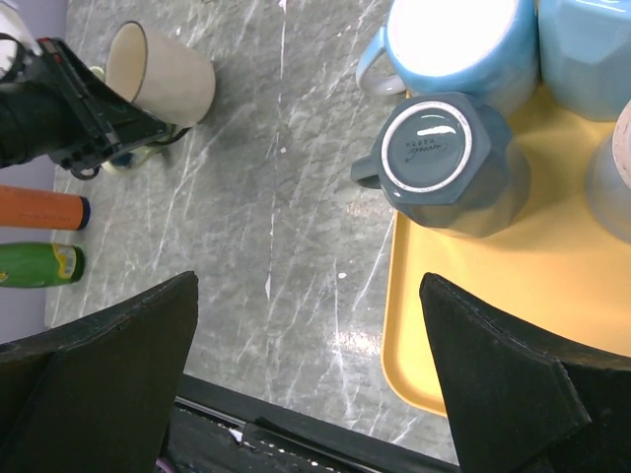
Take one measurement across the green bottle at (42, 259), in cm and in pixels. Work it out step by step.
Actual size ~ 6.5 cm
Edge pixels: (42, 242), (42, 287)
Apparent size = 287 - 242 = 45 px
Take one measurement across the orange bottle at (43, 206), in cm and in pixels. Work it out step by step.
Actual size ~ 5.4 cm
Edge pixels: (41, 228), (46, 191)
Apparent size = sqrt((46 - 41)**2 + (228 - 191)**2) = 37 px
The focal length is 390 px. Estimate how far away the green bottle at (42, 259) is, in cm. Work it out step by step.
Depth = focal length * actual size / apparent size = 390 * 6.5 / 45 = 56.3 cm
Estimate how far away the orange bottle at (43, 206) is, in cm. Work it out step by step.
Depth = focal length * actual size / apparent size = 390 * 5.4 / 37 = 56.9 cm
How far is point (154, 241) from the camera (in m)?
0.504
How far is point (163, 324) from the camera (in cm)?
11.7
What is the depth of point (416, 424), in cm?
30.4
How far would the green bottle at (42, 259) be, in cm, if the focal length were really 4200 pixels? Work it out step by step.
Depth = focal length * actual size / apparent size = 4200 * 6.5 / 45 = 606.7 cm
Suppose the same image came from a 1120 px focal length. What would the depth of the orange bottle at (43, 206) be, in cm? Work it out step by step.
Depth = focal length * actual size / apparent size = 1120 * 5.4 / 37 = 163.5 cm
